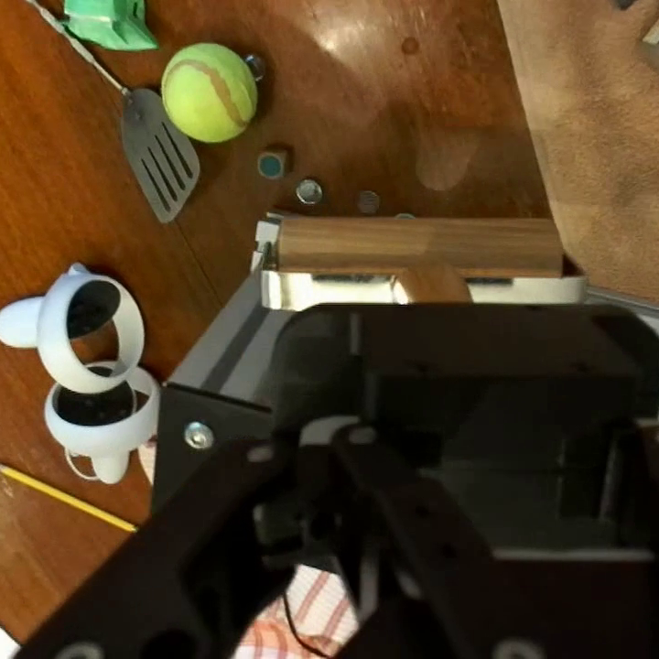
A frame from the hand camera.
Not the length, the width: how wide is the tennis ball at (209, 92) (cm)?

6.3 centimeters

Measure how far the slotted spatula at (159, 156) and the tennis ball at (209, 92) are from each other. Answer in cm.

8.4 centimeters

